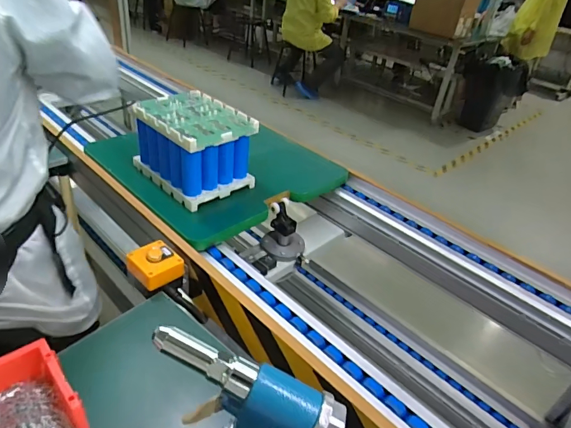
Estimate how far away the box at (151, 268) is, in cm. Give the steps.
Edges: (128, 278), (184, 261)
True size ≈ 10.6 cm
Apparent size = sqrt((184 - 128)^2 + (278 - 261)^2) = 59 px
Focal length ≈ 410 px
Depth = focal length * true size / apparent size = 410 * 10.6 / 59 = 73.7 cm
